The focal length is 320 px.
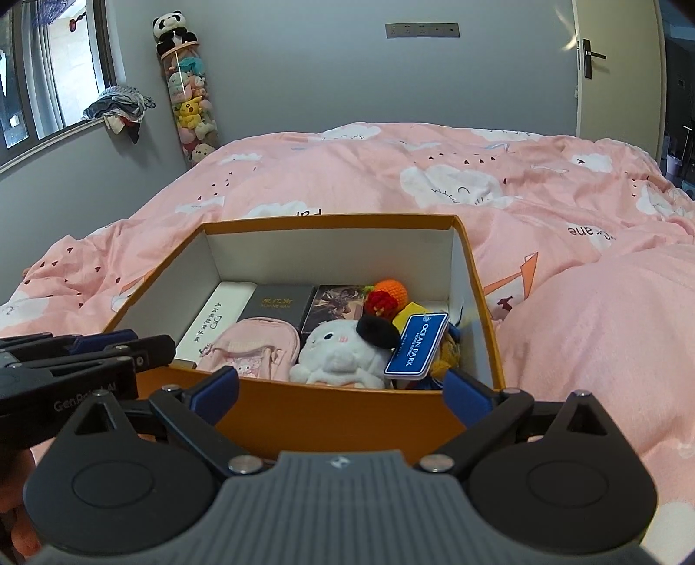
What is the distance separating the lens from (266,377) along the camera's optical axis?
253 mm

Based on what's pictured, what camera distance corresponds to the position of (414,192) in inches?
21.55

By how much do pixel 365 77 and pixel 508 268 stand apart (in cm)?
179.2

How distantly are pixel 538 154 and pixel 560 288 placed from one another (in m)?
0.722

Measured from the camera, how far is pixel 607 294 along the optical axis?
7.61 inches

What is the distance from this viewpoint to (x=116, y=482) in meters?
0.042

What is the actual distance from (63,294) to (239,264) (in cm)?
35.0

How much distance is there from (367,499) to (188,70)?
2316mm

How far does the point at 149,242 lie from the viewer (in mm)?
543

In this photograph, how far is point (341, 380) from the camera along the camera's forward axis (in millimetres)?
234

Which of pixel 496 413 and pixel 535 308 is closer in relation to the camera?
pixel 496 413

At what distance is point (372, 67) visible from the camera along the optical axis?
1.580 meters

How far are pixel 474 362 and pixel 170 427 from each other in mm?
206

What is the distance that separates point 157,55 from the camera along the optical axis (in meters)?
1.453

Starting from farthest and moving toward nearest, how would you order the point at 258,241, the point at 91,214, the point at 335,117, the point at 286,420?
the point at 335,117, the point at 91,214, the point at 258,241, the point at 286,420

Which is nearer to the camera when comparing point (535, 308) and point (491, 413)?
point (491, 413)

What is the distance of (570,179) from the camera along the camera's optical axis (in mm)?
608

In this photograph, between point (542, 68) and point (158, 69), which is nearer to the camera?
point (542, 68)

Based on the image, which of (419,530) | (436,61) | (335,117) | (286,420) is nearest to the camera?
(419,530)

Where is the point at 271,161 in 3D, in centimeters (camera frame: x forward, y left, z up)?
(90.1, 21.5, 39.2)

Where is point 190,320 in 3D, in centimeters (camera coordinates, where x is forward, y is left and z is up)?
(35.1, 18.0, -3.3)

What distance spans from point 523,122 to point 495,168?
4.816ft

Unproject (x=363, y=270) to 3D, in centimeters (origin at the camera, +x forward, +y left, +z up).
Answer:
(37.1, -2.3, 2.5)
